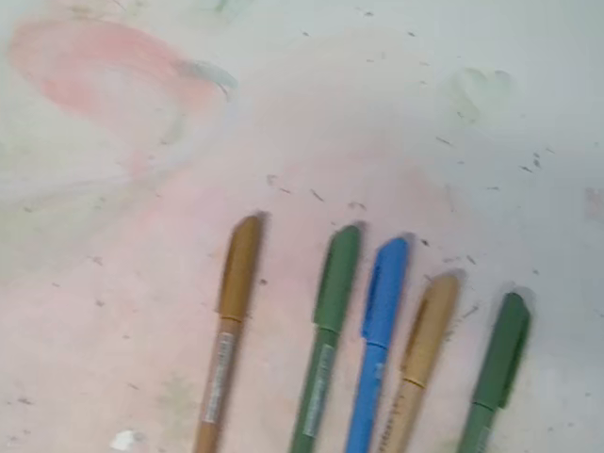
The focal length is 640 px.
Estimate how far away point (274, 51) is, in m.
0.45
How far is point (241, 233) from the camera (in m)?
0.38
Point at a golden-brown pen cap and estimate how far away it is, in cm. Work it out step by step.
Pixel: (444, 288)
Edges: (411, 381), (447, 274)
Size in pixels = √((447 - 411)² + (381 - 274)²) = 113 px
True size ≈ 5.7 cm
Distance from the camera = focal length · true size / size in pixels = 640 · 5.7 / 113 = 32.3 cm
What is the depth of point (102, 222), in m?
0.40
